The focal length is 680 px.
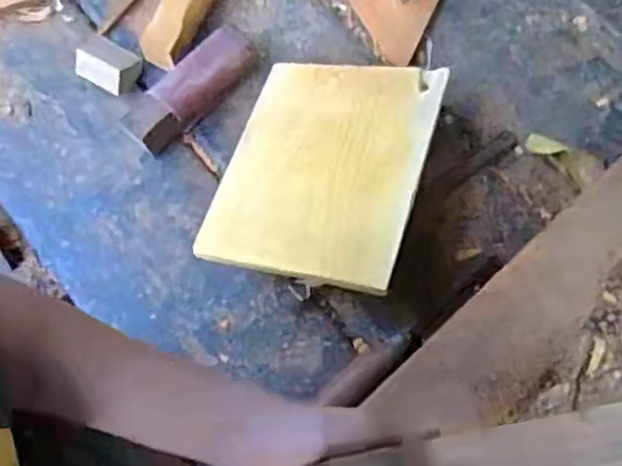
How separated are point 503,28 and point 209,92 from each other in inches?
13.33

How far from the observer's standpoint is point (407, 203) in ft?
2.027

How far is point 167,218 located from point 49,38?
0.864 ft

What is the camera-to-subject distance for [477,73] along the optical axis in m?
0.769

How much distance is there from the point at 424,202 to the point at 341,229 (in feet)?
0.483

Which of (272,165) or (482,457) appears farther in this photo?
(272,165)

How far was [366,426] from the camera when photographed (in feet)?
1.202

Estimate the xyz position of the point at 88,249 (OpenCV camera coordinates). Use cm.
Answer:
(-23.2, 1.7, 70.8)

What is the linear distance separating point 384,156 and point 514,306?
0.199m

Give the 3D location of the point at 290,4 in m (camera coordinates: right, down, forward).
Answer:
(-0.024, -0.264, 0.789)

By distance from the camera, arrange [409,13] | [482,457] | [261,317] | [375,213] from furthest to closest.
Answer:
[409,13] → [261,317] → [375,213] → [482,457]

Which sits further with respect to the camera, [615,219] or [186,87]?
[186,87]

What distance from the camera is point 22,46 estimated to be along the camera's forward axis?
77.0cm

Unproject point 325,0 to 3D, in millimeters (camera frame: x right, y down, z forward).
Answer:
(17, -270, 795)

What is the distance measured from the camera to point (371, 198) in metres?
0.619

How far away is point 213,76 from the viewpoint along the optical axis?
717 mm

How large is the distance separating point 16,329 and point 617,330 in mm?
421

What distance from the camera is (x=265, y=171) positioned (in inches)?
25.89

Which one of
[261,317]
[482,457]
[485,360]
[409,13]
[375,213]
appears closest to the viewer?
[482,457]

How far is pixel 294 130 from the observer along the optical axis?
0.673 metres

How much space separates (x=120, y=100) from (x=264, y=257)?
0.870ft

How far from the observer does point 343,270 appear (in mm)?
592

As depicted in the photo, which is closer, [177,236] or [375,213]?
[375,213]
